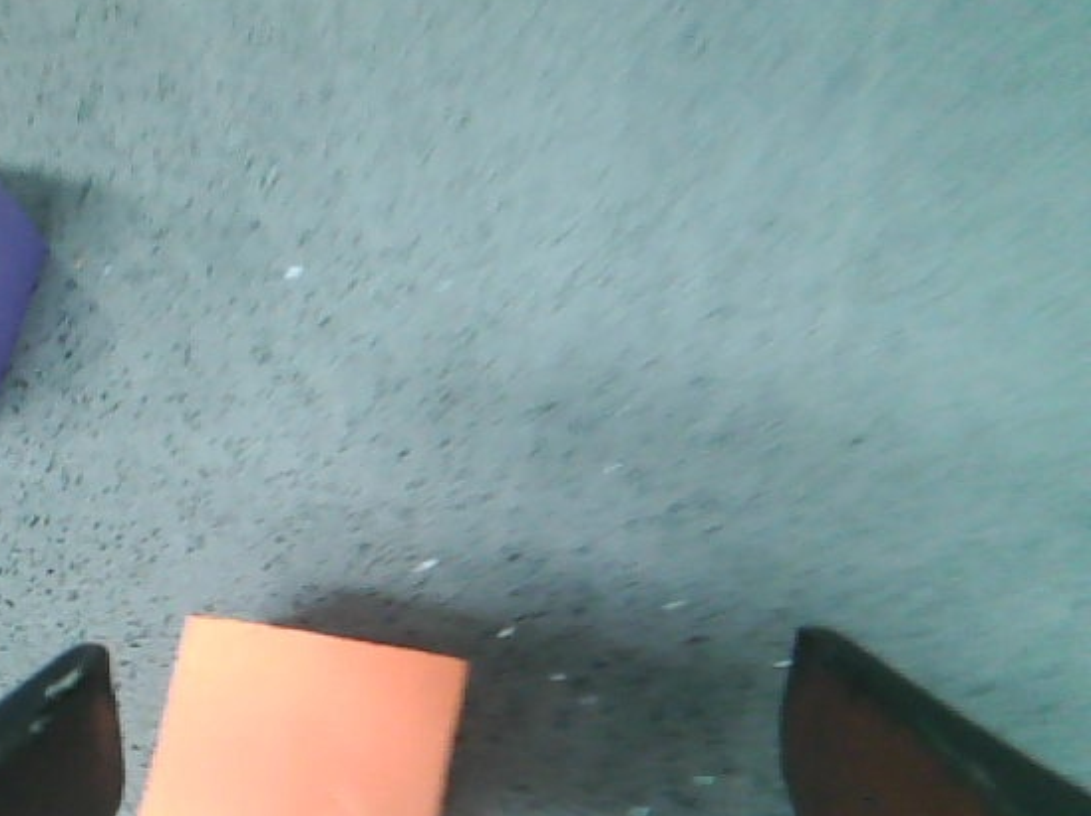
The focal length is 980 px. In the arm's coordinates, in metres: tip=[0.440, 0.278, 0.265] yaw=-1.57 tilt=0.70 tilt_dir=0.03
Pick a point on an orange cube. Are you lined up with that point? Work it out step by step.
Orange cube: at (289, 815)
Where the gripper would land if lowered vertically: (488, 753)
Offset right in the picture ≈ -0.038 m
Offset up in the picture ≈ -0.012 m
Picture right, in the arm's axes = (cos(yaw), sin(yaw)) = (cos(-1.57), sin(-1.57)) = (0.001, -1.000)
Picture up, in the arm's axes = (-sin(yaw), cos(yaw)) = (1.000, 0.001)
Move = offset right × picture right + offset up × picture up = -0.038 × (0.001, -1.000) + (-0.012) × (1.000, 0.001) = (-0.012, 0.038) m
New position = tip + move = (0.440, 0.278) + (-0.012, 0.038) = (0.428, 0.316) m
Length of the move = √((-0.012)² + 0.038²) = 0.040 m
Lined up (within 0.02 m)? 0.040 ≥ 0.02, so no
